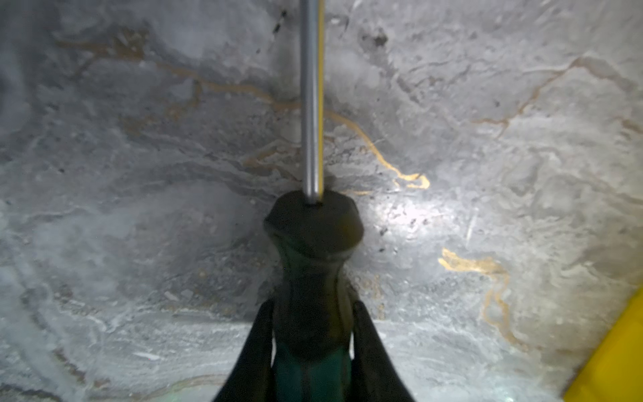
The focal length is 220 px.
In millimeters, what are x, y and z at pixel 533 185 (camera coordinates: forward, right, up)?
(77, 74, 3)

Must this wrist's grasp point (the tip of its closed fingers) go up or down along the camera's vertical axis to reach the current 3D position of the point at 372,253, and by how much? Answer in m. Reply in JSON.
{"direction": "up", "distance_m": 0.030}

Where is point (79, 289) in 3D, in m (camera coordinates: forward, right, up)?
(0.090, -0.095, -0.036)

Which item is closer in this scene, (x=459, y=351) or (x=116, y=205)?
(x=116, y=205)

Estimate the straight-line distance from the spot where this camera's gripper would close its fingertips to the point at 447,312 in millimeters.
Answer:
56

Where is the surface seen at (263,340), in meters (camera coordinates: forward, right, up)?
(0.064, -0.016, -0.039)

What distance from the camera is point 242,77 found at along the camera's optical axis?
65mm

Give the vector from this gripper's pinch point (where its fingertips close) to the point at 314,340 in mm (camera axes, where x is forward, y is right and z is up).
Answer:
(-32, 0, 13)

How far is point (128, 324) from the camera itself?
0.315 feet

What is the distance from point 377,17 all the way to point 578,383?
178 mm

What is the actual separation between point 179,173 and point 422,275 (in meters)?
0.096

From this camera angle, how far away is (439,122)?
7.0cm

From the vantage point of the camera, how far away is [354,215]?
0.223 ft

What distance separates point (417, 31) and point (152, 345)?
0.151 m

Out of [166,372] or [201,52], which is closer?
[201,52]

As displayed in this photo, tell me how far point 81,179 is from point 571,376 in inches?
8.79

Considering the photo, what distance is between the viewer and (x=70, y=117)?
6.8 centimetres

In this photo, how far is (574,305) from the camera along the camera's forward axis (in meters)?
0.095

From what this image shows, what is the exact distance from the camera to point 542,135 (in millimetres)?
71

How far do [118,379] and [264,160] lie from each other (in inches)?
4.98

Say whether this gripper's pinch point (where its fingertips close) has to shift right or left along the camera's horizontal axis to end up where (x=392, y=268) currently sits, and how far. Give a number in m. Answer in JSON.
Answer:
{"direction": "right", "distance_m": 0.030}

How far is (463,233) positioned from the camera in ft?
0.272

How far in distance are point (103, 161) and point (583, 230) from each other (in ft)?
0.556

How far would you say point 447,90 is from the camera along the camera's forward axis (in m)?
0.067
